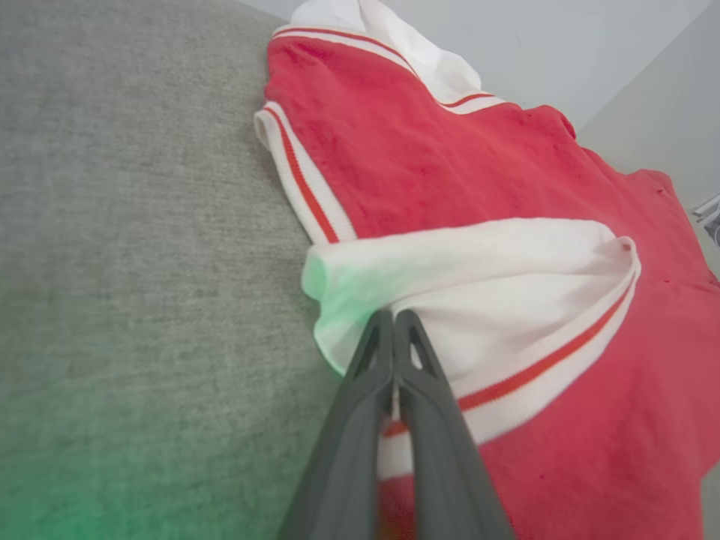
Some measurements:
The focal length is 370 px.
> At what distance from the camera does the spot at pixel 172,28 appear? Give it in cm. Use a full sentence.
Seen from the camera, the spot at pixel 172,28 lies at a depth of 15.4 cm.
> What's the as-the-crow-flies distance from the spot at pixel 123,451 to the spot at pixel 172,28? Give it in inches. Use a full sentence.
Taking depth into account, the spot at pixel 123,451 and the spot at pixel 172,28 are 6.4 in apart.
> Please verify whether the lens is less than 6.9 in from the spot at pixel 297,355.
yes
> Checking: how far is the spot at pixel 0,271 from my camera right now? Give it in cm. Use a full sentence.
The camera sees the spot at pixel 0,271 at a depth of 8.3 cm.
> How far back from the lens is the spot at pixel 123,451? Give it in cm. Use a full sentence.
The camera is separated from the spot at pixel 123,451 by 7.5 cm.
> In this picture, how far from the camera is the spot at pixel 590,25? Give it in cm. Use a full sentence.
The spot at pixel 590,25 has a depth from the camera of 40.5 cm.
